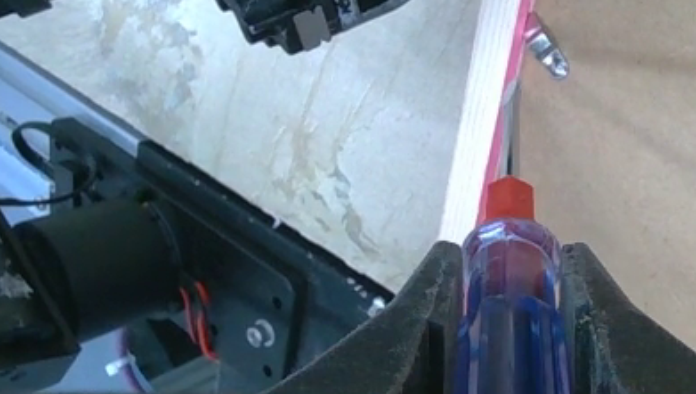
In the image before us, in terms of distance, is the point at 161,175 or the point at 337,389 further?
the point at 161,175

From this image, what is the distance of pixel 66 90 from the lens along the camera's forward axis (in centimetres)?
47.9

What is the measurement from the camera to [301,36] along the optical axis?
0.576ft

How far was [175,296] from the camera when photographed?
16.40 inches

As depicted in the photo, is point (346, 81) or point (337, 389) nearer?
point (337, 389)

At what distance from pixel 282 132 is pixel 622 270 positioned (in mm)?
175

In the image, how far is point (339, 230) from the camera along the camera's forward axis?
13.77 inches

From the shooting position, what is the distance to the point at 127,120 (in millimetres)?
448

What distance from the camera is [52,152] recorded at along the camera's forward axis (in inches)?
19.18

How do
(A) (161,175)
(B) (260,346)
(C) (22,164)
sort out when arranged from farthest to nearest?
(C) (22,164), (A) (161,175), (B) (260,346)

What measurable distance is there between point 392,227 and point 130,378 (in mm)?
242

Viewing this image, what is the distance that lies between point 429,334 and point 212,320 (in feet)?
1.094

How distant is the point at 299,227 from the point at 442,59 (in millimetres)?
120

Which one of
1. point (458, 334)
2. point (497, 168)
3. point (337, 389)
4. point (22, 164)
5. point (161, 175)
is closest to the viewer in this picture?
point (337, 389)

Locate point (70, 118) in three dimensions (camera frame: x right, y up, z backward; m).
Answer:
(-0.151, 0.044, -0.476)

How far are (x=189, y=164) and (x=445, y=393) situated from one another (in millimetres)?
322

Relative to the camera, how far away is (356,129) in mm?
326

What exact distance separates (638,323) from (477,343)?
3.1 cm

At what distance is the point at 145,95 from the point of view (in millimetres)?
430

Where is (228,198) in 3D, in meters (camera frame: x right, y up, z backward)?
(-0.055, -0.001, -0.397)

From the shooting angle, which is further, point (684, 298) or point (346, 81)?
point (346, 81)

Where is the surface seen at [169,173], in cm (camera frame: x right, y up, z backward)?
(-8.7, 1.2, -42.2)

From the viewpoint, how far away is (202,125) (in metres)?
0.402
